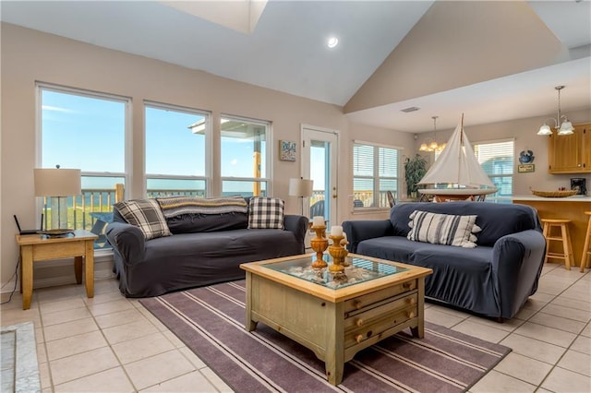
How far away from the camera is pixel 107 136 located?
369cm

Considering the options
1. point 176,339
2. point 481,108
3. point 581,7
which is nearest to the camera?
point 176,339

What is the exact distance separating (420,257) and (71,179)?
3.05 meters

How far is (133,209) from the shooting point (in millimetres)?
3322

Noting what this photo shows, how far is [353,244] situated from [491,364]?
172 cm

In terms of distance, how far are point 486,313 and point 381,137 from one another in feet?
17.7

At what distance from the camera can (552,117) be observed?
5.94 metres

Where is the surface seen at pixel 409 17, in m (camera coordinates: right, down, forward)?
(1.58, -2.49, 4.58)

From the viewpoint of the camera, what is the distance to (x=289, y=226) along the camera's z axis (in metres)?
4.16

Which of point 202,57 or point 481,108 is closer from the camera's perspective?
point 202,57

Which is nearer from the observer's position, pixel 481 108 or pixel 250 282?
pixel 250 282

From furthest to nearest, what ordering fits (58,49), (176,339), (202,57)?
(202,57), (58,49), (176,339)

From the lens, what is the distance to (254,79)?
185 inches

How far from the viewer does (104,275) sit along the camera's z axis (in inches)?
139

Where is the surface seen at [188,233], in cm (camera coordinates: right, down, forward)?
(-118, 41, 366)

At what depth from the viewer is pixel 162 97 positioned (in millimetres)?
3965

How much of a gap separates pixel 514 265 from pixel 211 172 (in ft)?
11.5

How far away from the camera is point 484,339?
6.95 feet

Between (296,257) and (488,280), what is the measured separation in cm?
139

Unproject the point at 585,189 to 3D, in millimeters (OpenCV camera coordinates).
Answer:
(4927, -118, 5609)

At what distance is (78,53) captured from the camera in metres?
3.40

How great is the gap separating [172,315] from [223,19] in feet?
10.4
